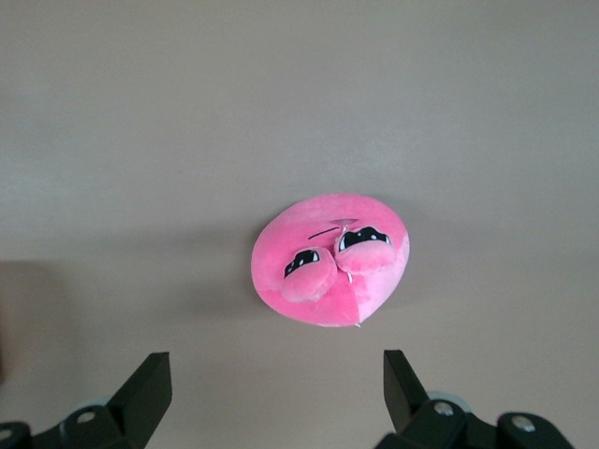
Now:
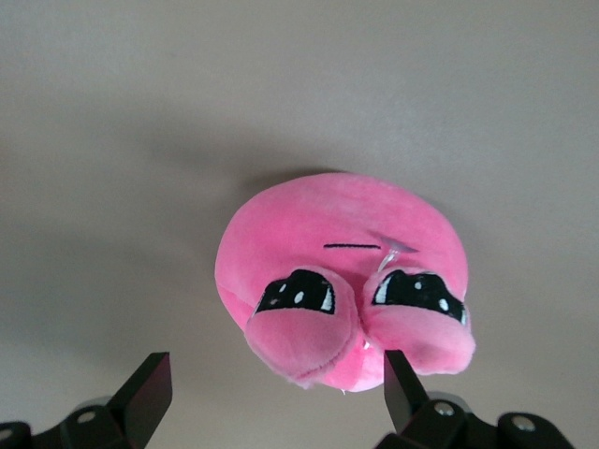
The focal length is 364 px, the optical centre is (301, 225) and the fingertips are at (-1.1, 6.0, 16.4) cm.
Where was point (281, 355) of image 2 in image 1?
[301, 288]
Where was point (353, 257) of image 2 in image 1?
[325, 237]
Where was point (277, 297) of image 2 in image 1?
[291, 267]
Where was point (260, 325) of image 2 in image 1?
[287, 283]
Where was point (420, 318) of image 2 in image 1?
[362, 246]
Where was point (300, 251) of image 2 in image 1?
[296, 246]
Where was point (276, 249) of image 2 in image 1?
[283, 251]
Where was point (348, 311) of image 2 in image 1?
[327, 258]
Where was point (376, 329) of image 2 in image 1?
[344, 261]
